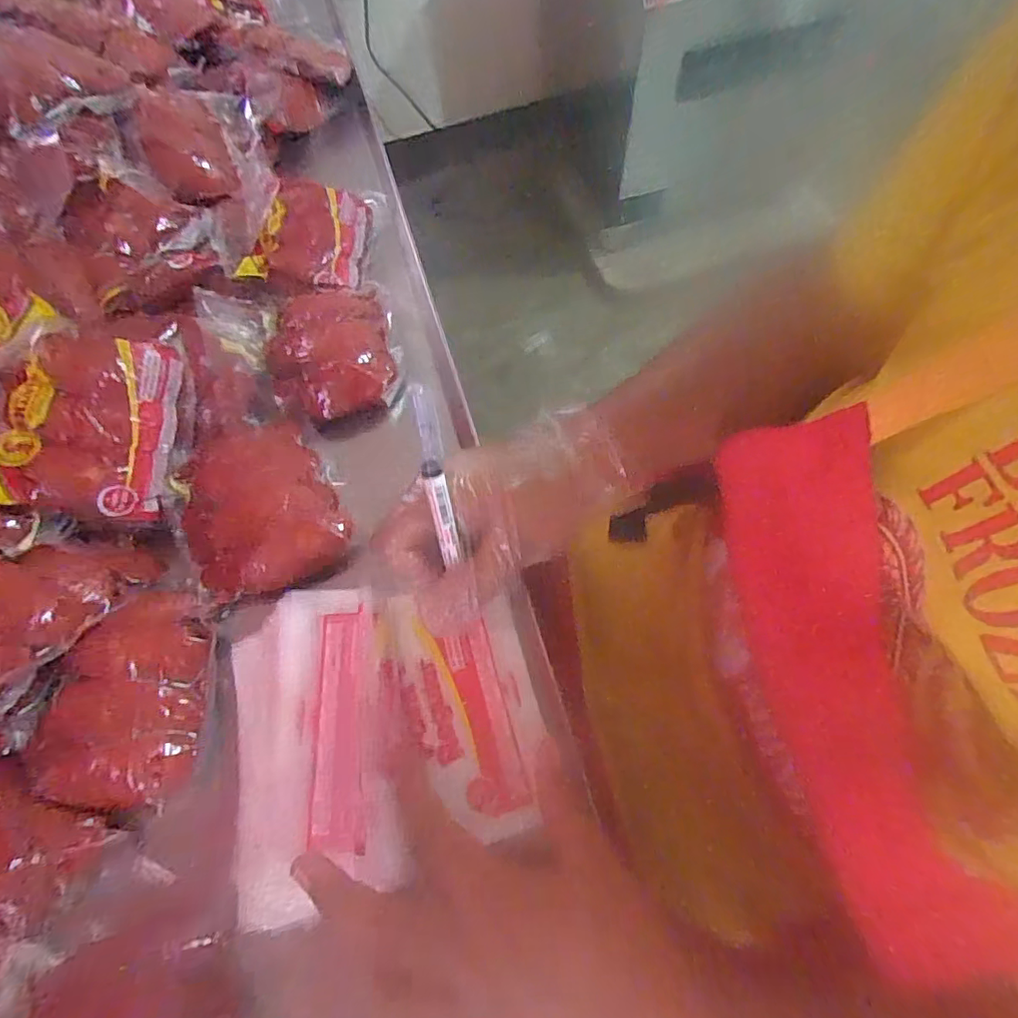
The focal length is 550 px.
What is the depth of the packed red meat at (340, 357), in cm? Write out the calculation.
Edge pixels: (329, 289), (329, 424)
Physical span: about 10.9 cm
Apparent span = 424 - 289 = 135 px
Distance = focal length * physical span / apparent span = 550 * 10.9 / 135 = 44.4 cm
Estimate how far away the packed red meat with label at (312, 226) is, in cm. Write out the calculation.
Edge pixels: (237, 264), (365, 264)
Physical span: about 11.5 cm
Apparent span = 365 - 237 = 128 px
Distance = focal length * physical span / apparent span = 550 * 11.5 / 128 = 49.4 cm
